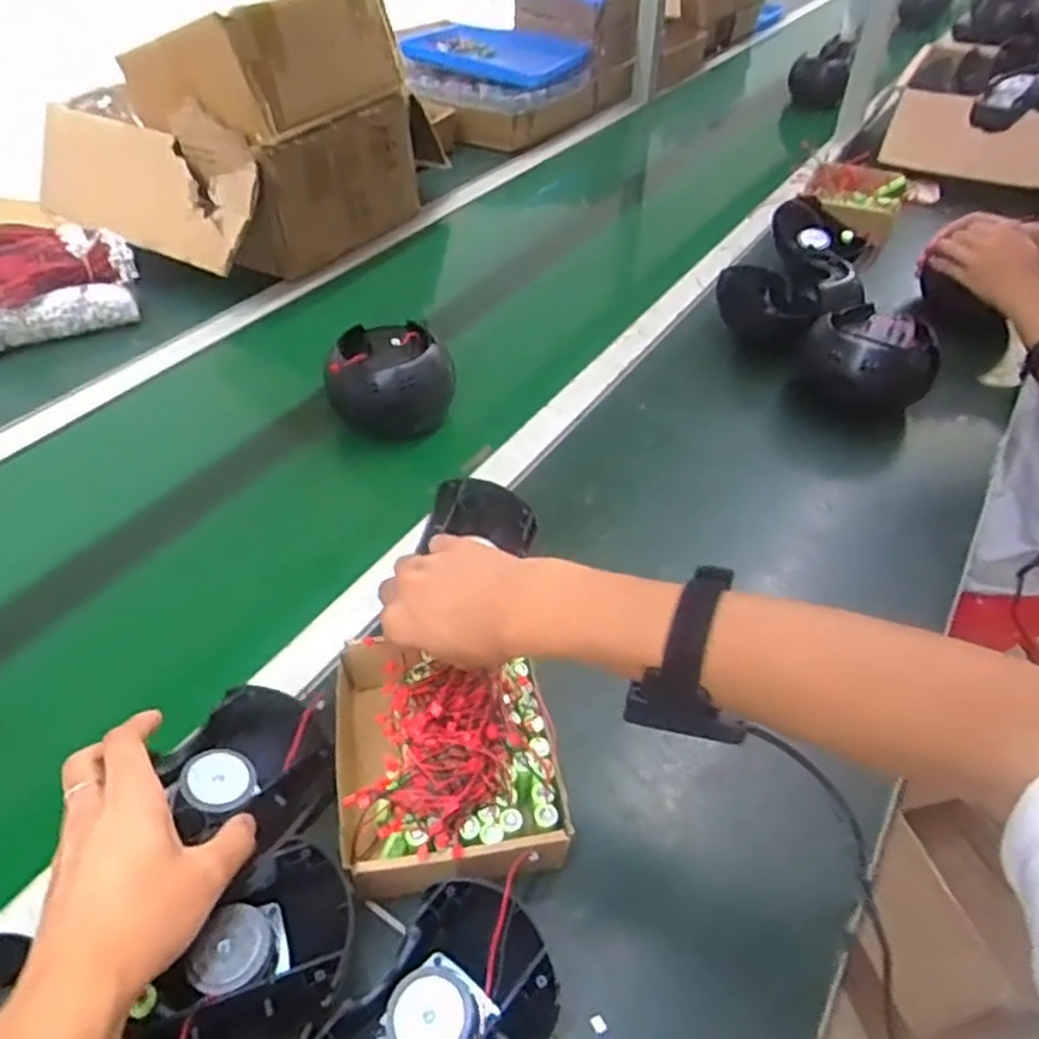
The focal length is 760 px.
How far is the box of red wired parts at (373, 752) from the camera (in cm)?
50.1
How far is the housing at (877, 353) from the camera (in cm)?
84.2
